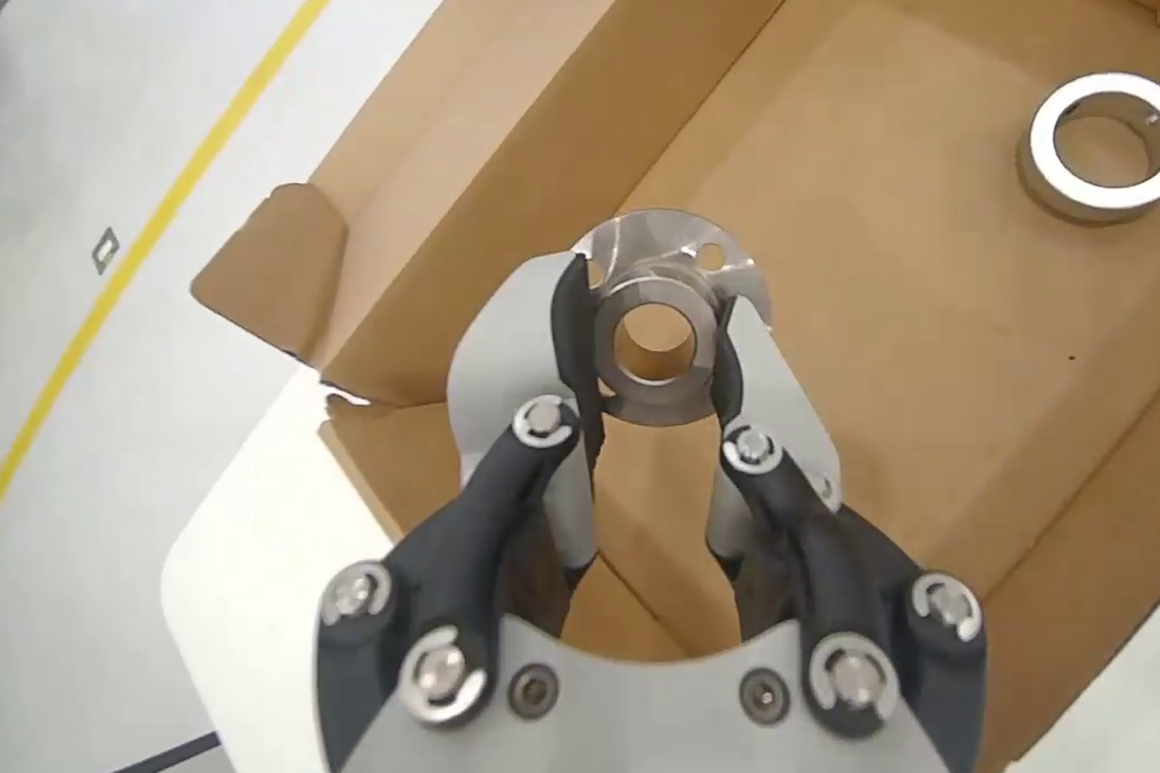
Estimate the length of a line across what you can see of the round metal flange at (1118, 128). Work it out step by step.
True size ≈ 5.3 cm
Edge pixels: (1075, 221), (1143, 77)
Size in the image = sqrt((1143 - 1075)^2 + (221 - 77)^2) = 159 px
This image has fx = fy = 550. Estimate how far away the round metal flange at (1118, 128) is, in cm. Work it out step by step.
Distance = focal length * true size / size in the image = 550 * 5.3 / 159 = 18.3 cm
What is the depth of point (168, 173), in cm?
152.5
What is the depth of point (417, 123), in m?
0.358
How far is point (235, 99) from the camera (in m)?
1.490
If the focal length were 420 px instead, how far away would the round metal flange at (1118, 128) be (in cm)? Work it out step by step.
Distance = focal length * true size / size in the image = 420 * 5.3 / 159 = 14.0 cm
